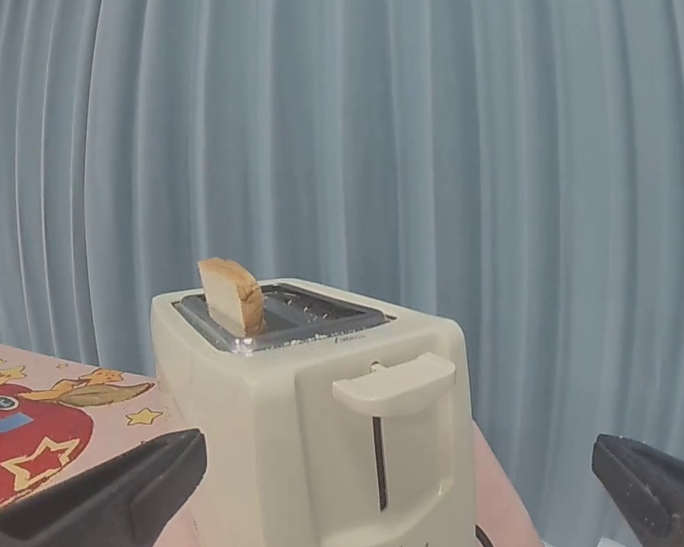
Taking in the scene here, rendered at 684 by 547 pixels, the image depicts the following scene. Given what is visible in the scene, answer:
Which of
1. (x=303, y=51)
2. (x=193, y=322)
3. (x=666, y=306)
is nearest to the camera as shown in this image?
(x=193, y=322)

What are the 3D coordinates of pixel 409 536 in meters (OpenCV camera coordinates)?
(0.028, 0.125, 0.177)

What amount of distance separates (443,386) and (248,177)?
0.950m

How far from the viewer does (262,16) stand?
92.2 cm

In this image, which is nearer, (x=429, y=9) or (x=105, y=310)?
(x=429, y=9)

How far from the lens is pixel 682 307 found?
0.759m

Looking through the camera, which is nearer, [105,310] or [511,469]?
[511,469]

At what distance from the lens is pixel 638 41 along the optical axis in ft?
2.275

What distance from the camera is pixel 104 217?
3.738ft

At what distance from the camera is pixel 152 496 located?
0.082m

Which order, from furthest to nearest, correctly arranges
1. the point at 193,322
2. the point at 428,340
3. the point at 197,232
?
the point at 197,232 > the point at 193,322 > the point at 428,340

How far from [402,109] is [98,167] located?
887 millimetres

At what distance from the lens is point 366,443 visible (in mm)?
169

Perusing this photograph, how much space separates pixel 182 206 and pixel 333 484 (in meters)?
1.096

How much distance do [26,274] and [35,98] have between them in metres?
0.622

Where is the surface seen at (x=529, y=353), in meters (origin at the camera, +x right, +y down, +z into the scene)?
(0.429, 0.193, 0.889)

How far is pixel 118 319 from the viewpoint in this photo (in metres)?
1.199

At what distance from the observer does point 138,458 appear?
0.085m

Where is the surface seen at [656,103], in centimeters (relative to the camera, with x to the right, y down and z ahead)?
(69.4, -37.4, 70.8)

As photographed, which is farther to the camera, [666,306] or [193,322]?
[666,306]

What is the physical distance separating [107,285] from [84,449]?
93.2 centimetres

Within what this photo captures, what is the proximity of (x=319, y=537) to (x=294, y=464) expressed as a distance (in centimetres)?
3.9

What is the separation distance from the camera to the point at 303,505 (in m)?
0.153
